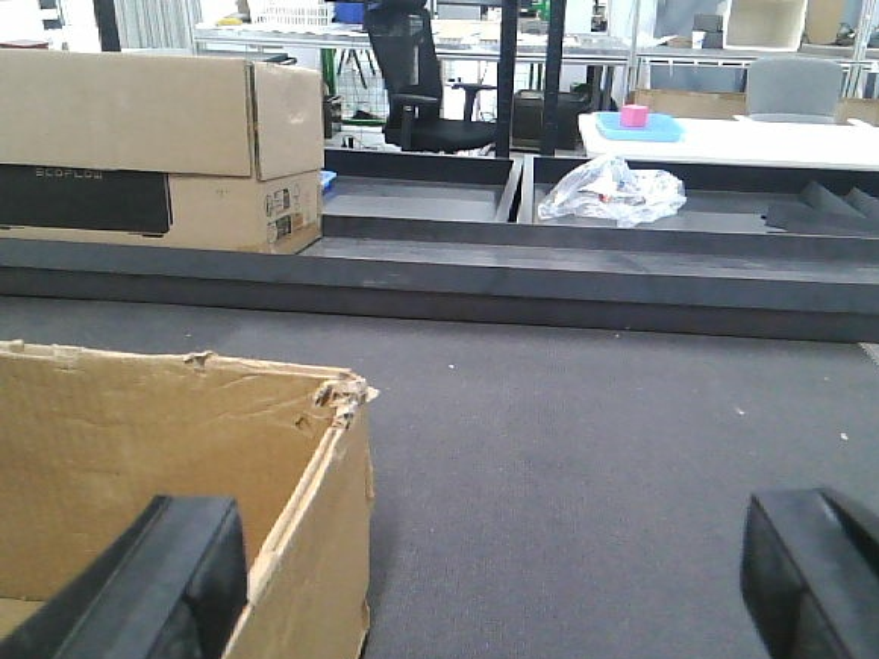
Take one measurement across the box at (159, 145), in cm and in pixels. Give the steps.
Real size ≈ 22.9 cm
Endpoints: (156, 244), (163, 56)
Size in the image = sqrt((163 - 156)^2 + (244 - 56)^2) = 188 px
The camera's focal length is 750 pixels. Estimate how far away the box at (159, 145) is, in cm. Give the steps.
Depth = focal length * real size / size in the image = 750 * 22.9 / 188 = 91.4 cm
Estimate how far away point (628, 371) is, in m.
0.83
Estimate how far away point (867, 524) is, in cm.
9.4
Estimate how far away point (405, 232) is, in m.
1.29
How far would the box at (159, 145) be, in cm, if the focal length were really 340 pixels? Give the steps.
Depth = focal length * real size / size in the image = 340 * 22.9 / 188 = 41.4 cm
